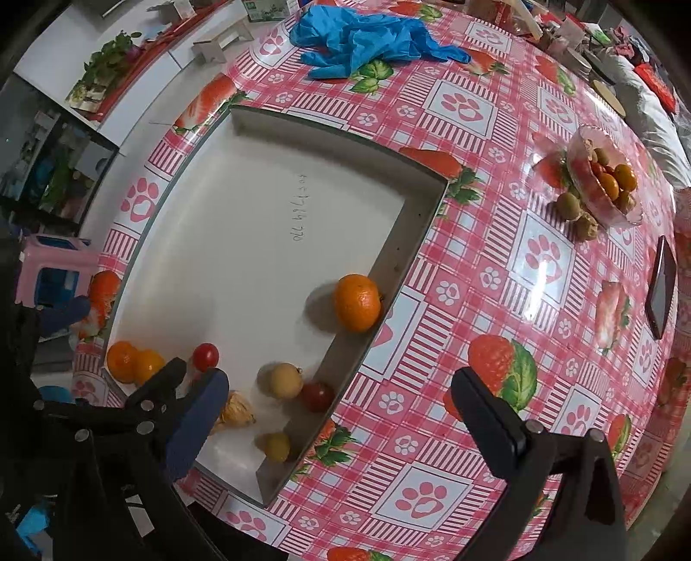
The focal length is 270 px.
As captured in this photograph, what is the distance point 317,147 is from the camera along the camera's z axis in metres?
0.21

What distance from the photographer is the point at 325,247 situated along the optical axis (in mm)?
204

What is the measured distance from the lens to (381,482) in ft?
0.61

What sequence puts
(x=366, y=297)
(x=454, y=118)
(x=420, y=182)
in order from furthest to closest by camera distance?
(x=454, y=118), (x=420, y=182), (x=366, y=297)

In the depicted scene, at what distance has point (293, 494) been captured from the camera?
19.0 cm

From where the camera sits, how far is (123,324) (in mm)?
201

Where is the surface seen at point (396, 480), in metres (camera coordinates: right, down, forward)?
(0.050, 0.160, 0.184)

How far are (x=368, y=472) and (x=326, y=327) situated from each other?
131 mm

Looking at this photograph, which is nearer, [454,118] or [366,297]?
[366,297]

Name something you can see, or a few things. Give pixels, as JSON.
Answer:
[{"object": "glass fruit bowl", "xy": [605, 181]}]

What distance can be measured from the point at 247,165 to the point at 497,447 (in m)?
0.27

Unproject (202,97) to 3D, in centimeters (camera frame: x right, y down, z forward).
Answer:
(-14.4, -20.9, 19.6)

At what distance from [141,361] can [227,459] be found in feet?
0.39

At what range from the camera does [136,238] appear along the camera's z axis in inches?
8.38

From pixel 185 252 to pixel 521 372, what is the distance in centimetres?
32.1

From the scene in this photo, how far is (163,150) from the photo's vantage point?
0.20m

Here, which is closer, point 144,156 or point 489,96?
point 144,156

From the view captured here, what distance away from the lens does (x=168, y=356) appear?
0.21 m
